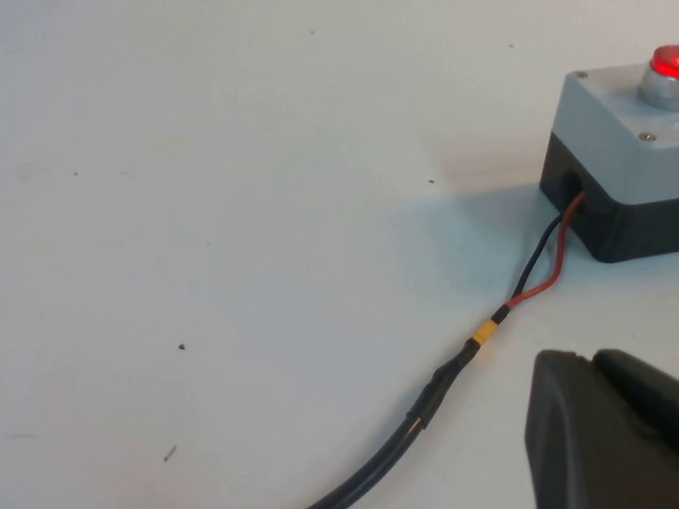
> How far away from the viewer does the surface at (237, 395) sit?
The estimated depth of the surface at (237, 395) from the camera is 264 millimetres.
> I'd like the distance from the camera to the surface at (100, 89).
The surface at (100, 89) lies at roughly 473 millimetres from the camera.
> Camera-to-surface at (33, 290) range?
The surface at (33, 290) has a depth from the camera of 317 millimetres.
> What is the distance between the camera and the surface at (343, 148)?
The image puts the surface at (343, 148) at a depth of 401 millimetres.
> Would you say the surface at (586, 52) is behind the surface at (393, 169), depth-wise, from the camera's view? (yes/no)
Yes
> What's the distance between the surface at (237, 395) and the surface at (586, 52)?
The 3D distance between the surface at (237, 395) and the surface at (586, 52) comes to 380 millimetres.
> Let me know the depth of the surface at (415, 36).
Measured from the camera, the surface at (415, 36) is 520 millimetres away.
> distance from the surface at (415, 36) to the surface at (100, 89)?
Taking depth into account, the surface at (415, 36) and the surface at (100, 89) are 245 millimetres apart.
